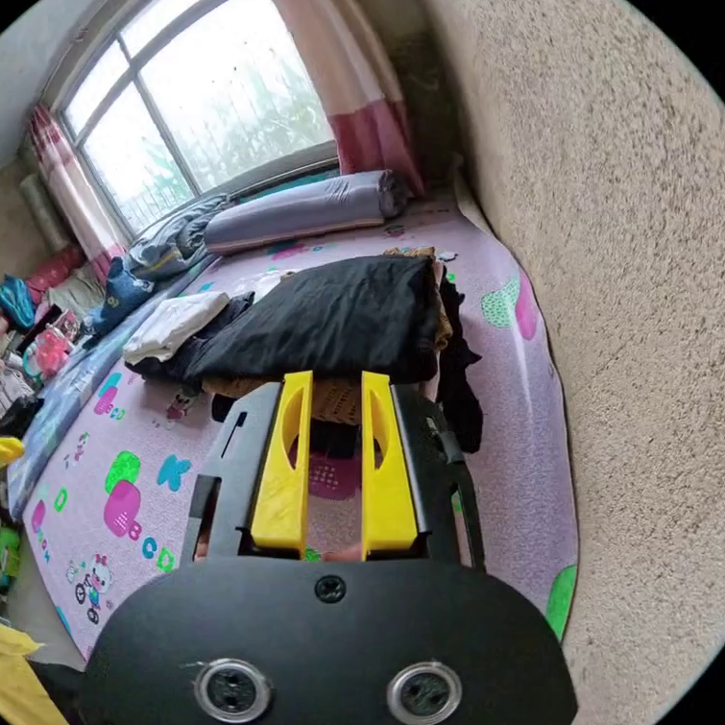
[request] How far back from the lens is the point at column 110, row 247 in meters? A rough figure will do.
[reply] About 1.67m
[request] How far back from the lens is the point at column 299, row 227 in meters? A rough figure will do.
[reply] About 1.04m
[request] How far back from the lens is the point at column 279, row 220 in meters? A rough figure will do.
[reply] About 1.04m
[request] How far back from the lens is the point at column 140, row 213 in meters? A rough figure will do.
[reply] About 1.72m
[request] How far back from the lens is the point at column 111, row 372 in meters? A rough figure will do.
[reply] About 0.86m
